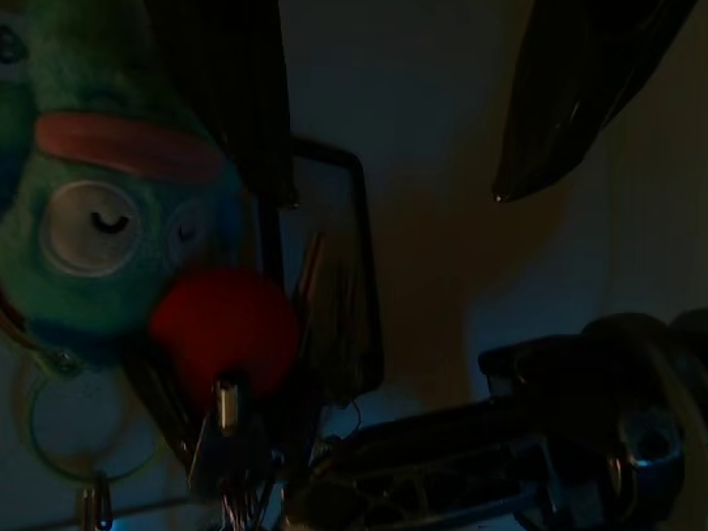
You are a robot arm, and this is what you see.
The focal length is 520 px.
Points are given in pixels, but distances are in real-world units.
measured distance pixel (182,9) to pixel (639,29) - 59 millimetres
